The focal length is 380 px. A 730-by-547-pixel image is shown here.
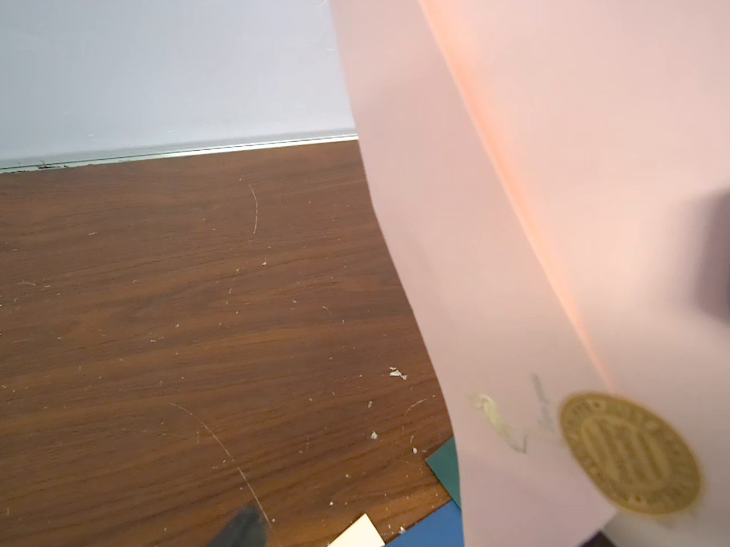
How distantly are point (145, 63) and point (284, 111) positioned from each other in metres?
0.14

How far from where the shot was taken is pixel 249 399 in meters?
0.30

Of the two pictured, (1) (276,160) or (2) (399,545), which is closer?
(2) (399,545)

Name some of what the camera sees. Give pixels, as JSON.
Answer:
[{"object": "seal", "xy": [629, 453]}]

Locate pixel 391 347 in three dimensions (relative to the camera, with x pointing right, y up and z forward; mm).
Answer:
(25, -62, 329)

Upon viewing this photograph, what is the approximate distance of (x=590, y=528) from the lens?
0.07 meters

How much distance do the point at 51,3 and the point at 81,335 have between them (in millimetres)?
278

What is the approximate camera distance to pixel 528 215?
6.0cm

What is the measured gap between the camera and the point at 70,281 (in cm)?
36.4

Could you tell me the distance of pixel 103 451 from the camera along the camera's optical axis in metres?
0.28

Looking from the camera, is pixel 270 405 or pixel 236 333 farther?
pixel 236 333

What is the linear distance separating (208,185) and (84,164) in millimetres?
140

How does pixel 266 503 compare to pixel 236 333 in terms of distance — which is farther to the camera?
pixel 236 333

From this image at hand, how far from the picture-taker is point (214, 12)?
408 mm

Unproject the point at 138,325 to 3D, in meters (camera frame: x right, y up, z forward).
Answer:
(-0.187, -0.042, 0.339)

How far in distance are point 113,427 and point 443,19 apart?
0.33 metres

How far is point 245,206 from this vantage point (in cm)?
42.8

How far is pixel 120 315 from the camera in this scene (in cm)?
34.4
